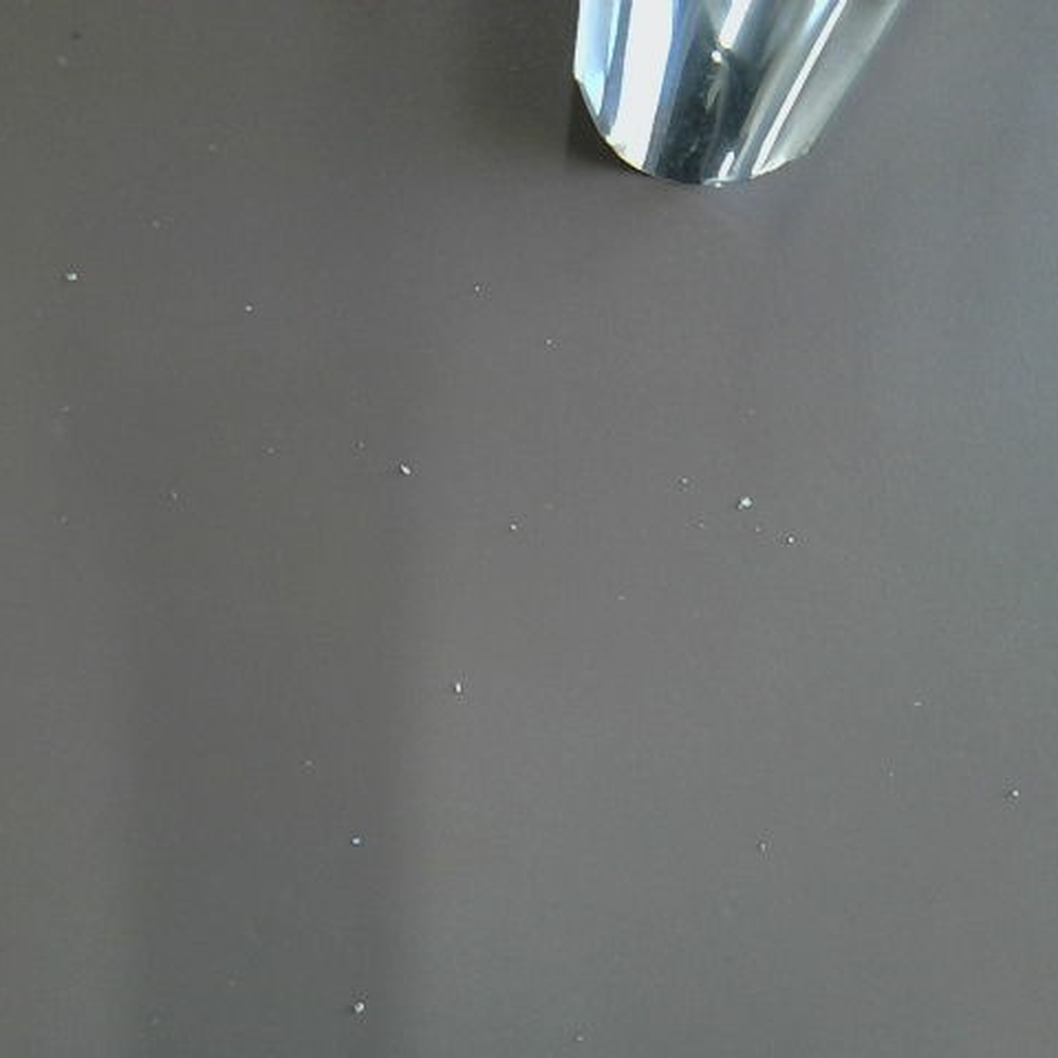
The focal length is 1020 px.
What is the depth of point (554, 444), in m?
0.308
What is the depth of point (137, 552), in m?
0.320
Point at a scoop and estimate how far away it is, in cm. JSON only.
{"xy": [721, 76], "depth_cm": 27.6}
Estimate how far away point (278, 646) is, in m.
0.320
